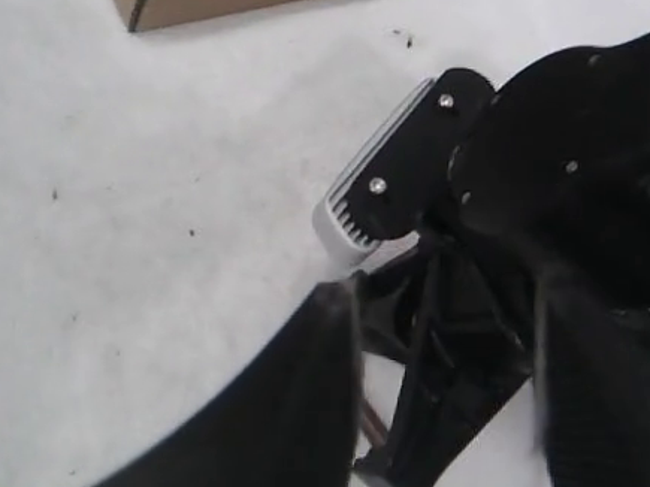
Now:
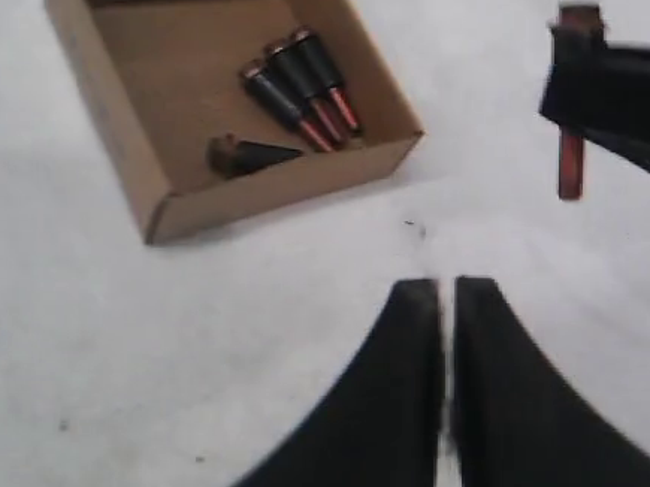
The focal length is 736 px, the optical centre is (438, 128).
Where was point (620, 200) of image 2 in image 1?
[607, 25]
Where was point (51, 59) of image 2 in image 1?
out of view
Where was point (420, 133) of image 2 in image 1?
out of view
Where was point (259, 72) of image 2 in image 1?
out of view
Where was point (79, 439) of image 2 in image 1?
[75, 210]
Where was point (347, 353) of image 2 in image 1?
[334, 149]
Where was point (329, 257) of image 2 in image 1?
[316, 59]
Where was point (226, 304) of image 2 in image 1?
[214, 95]
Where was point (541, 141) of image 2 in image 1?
out of view
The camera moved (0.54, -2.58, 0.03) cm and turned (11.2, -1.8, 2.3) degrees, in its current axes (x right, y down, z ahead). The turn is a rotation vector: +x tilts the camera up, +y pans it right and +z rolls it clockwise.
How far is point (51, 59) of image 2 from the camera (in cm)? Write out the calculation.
Match in image 1: out of view, so can't triangulate
Depth by eye: about 38.6 cm
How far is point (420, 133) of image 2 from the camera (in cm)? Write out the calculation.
Match in image 1: out of view, so can't triangulate
Depth by eye: about 40.2 cm
